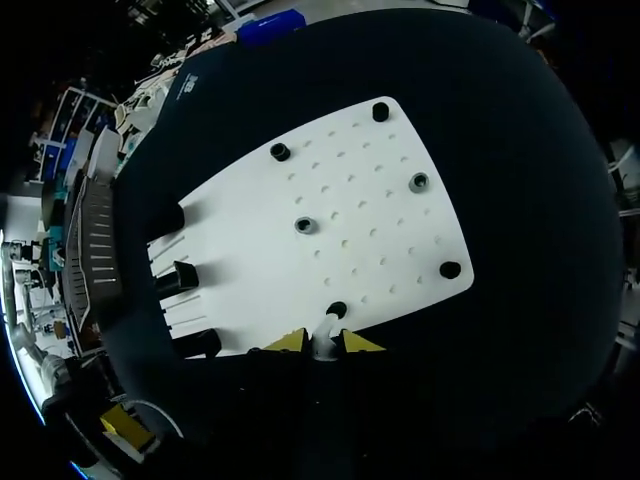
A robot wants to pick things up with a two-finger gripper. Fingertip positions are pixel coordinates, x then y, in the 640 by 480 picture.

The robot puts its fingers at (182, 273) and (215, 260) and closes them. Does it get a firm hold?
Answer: Yes

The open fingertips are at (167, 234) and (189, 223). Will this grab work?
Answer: No

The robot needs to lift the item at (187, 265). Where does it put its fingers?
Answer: [[191, 251], [198, 295]]

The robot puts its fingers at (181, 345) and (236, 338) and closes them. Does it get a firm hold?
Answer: Yes

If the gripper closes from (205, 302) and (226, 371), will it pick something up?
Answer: Yes

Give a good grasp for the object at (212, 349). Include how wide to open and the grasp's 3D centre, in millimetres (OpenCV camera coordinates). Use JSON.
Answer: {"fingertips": [[195, 319], [212, 360]], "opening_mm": 43, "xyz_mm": [-115, 85, 163]}

